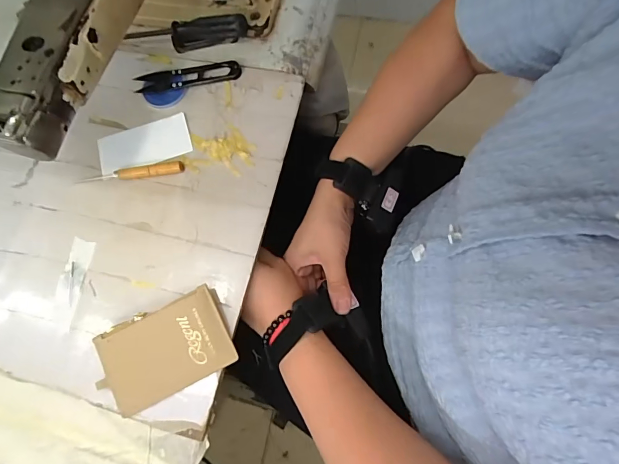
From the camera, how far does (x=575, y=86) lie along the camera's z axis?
0.783 ft

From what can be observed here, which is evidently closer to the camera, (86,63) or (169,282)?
(86,63)

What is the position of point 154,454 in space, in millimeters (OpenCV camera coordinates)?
(-130, 187, 334)

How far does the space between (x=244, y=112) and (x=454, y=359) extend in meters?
0.32

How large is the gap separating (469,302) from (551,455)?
0.09 metres

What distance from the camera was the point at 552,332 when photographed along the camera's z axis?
20.9 centimetres

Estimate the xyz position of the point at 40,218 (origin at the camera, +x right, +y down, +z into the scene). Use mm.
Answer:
(-278, -15, 398)

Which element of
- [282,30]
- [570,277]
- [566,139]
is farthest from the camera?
[282,30]

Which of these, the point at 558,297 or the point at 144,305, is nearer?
the point at 558,297

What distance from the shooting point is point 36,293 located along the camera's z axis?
14.86 inches

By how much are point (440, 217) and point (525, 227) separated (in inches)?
4.79

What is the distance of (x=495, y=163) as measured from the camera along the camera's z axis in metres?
0.27

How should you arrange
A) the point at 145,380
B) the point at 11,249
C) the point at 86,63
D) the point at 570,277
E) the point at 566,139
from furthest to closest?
1. the point at 11,249
2. the point at 145,380
3. the point at 86,63
4. the point at 566,139
5. the point at 570,277

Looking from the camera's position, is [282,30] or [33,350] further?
[282,30]

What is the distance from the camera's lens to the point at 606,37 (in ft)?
0.78

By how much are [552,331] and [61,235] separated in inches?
16.75

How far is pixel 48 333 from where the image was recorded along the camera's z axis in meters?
0.36

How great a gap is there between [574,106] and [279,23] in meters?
0.33

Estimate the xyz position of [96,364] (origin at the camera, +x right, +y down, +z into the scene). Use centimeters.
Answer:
(-19.2, 11.9, 35.4)

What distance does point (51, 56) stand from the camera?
10.66 inches

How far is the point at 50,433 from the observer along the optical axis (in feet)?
1.13

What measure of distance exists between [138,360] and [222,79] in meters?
0.30

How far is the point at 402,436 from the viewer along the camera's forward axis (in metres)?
0.31
